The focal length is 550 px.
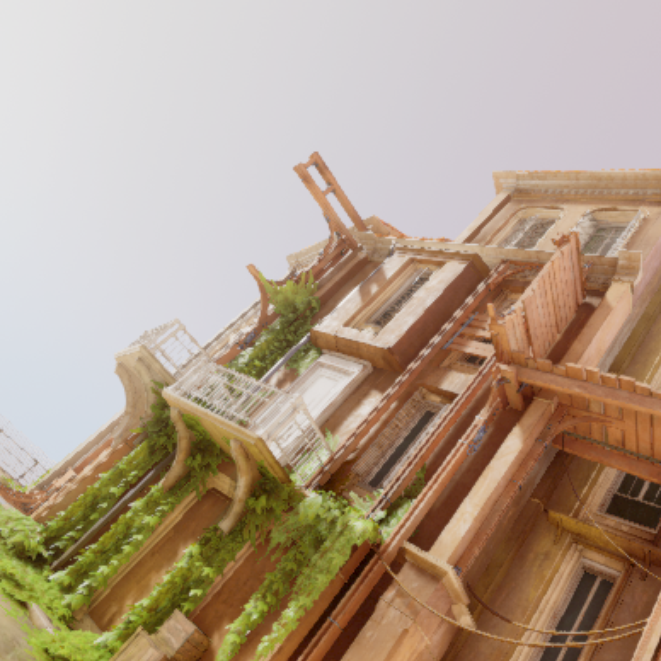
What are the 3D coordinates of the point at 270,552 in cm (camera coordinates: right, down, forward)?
(-112, 425, 1020)

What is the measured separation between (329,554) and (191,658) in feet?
9.35

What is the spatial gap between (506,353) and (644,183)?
26.2ft

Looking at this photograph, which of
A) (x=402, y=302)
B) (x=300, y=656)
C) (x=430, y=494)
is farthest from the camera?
(x=402, y=302)

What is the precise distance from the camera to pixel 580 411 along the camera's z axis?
9926 millimetres

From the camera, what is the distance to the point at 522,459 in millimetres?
9596

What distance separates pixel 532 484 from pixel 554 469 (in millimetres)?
677

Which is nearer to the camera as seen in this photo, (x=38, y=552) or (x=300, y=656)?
(x=300, y=656)

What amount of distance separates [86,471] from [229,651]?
8987 mm

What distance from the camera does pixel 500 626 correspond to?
906 centimetres

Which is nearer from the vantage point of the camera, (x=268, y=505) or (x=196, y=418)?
(x=268, y=505)

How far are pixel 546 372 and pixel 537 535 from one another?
3.24m

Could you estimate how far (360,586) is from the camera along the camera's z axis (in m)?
8.55

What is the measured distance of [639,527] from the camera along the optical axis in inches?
375

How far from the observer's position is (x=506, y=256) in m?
14.4

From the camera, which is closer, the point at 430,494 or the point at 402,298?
the point at 430,494

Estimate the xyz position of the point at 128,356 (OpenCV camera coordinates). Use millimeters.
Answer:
(-5481, 804, 15591)

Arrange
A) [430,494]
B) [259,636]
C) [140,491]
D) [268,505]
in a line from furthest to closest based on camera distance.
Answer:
[140,491]
[268,505]
[430,494]
[259,636]

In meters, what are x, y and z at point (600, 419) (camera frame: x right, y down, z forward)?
(5.05, 1.69, 9.64)

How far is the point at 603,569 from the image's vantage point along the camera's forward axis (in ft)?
30.3

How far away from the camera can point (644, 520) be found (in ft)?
32.1

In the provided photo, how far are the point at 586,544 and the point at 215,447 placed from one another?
25.8 feet

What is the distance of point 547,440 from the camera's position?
9.77 meters
